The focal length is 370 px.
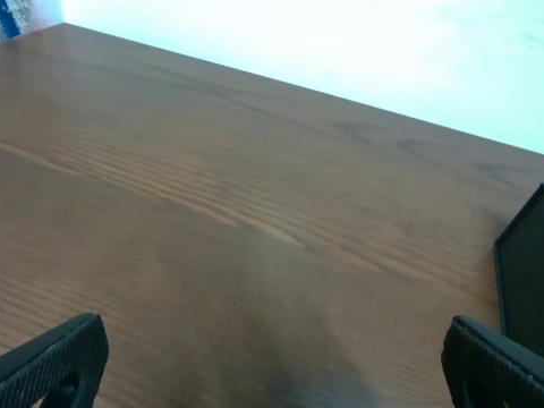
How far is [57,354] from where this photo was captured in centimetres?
7.5

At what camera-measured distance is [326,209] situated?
377 millimetres

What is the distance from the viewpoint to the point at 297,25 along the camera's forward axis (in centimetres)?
56.6

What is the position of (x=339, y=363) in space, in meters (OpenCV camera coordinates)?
(0.047, 0.110, 0.253)

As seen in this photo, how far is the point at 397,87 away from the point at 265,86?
206mm

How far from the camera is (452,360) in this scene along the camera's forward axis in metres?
0.09

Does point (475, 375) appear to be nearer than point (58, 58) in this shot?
Yes

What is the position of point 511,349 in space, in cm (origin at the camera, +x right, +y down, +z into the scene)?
(4.8, 2.9, 7.3)

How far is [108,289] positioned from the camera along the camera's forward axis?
10.48 inches

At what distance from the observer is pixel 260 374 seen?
23.9 centimetres

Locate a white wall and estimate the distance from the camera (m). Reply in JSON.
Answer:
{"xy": [417, 57], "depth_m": 0.544}

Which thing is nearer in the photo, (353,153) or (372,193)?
(372,193)

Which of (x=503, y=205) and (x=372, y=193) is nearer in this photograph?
(x=372, y=193)

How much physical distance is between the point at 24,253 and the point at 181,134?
0.710ft

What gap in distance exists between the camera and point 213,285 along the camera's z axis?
0.934 feet

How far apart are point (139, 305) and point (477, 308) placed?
27.4cm

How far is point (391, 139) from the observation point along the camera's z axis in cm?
51.8

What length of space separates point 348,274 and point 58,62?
0.51 meters
